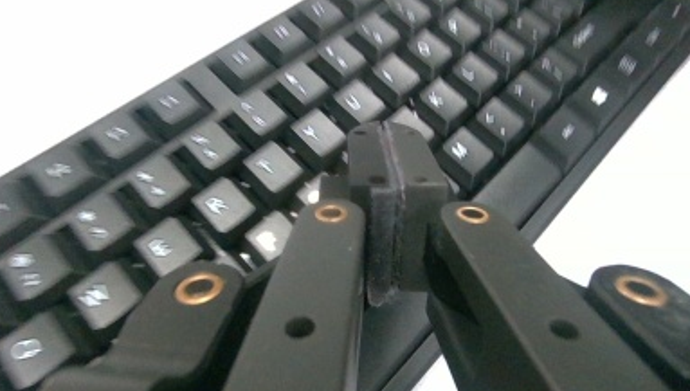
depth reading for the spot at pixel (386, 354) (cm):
10
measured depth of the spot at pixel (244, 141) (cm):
13
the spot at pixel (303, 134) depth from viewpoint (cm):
13
